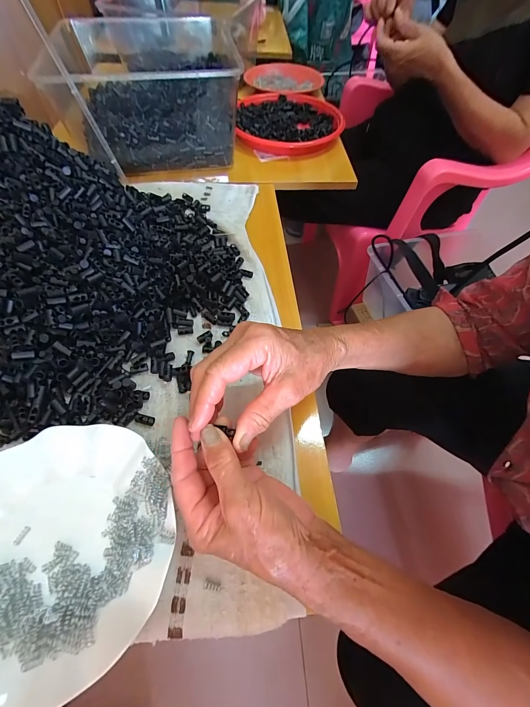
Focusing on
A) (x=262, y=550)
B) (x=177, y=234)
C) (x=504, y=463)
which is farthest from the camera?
(x=177, y=234)

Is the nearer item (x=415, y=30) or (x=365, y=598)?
(x=365, y=598)

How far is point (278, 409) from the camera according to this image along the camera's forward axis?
0.239 meters

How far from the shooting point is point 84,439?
28.5cm

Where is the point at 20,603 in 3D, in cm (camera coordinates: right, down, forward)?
(-18.4, 18.8, 22.9)

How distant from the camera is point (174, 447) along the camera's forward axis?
0.235 meters

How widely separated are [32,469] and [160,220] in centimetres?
33.8

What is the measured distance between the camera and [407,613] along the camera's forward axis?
0.693 ft

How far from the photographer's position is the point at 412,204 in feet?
2.067

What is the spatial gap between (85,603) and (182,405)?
0.168 meters

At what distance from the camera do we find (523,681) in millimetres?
199

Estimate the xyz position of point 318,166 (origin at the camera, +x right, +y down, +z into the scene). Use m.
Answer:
(0.109, -0.382, 0.623)

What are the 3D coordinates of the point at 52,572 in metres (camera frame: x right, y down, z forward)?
(-0.168, 0.173, 0.240)

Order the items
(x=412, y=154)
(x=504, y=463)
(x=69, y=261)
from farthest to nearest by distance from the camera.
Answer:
(x=412, y=154), (x=69, y=261), (x=504, y=463)

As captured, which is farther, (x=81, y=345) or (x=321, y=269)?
(x=321, y=269)

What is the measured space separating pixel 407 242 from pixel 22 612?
2.652ft

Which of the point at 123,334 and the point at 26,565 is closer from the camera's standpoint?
the point at 26,565

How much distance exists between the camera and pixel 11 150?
364mm

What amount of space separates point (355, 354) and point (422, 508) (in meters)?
0.664

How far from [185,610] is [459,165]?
2.643ft

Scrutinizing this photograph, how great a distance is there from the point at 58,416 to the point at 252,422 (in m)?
0.207

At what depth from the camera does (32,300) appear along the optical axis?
309 mm

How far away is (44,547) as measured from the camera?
251 mm
